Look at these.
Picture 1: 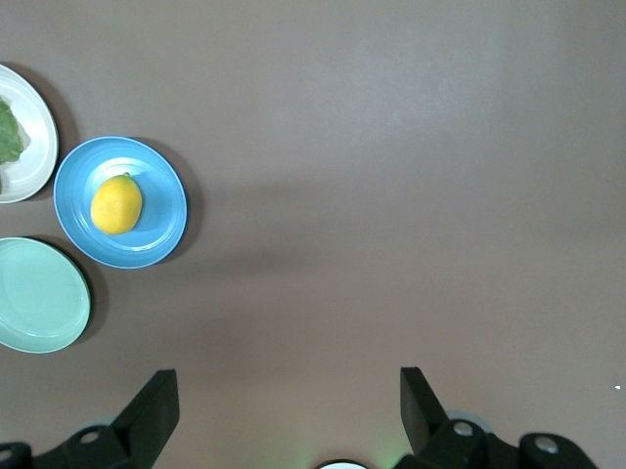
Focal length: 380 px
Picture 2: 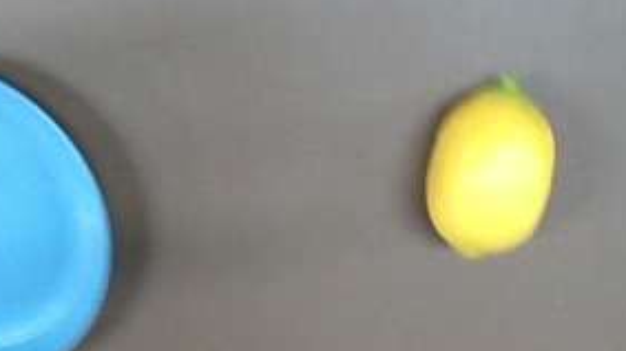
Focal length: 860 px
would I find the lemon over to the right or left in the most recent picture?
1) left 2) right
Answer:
2
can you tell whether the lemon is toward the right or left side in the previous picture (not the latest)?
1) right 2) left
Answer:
2
